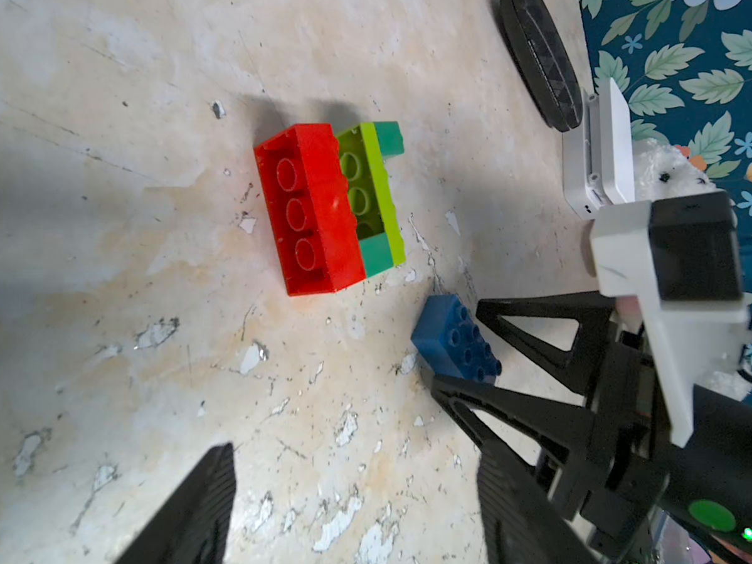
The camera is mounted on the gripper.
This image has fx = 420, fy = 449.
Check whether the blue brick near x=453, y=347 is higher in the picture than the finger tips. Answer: yes
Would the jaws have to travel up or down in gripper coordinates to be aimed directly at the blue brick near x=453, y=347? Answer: down
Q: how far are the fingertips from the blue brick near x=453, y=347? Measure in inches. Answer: 5.8 inches
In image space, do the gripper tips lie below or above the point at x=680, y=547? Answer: above
